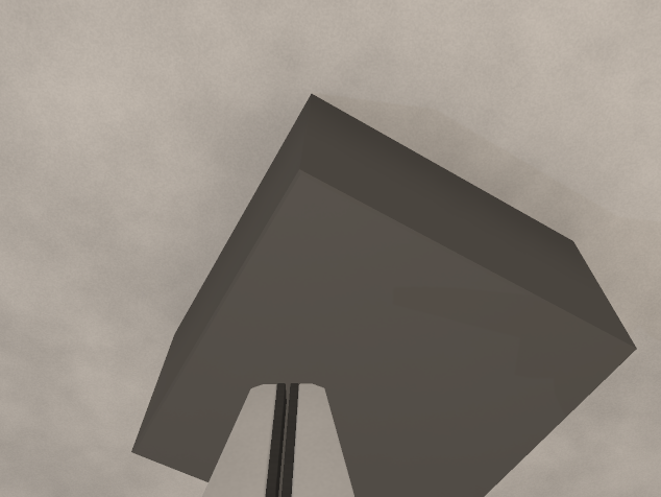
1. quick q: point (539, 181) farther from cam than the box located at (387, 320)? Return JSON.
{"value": true}
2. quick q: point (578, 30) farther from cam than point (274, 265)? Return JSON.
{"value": true}
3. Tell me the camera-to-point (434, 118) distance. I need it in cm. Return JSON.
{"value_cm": 22.2}
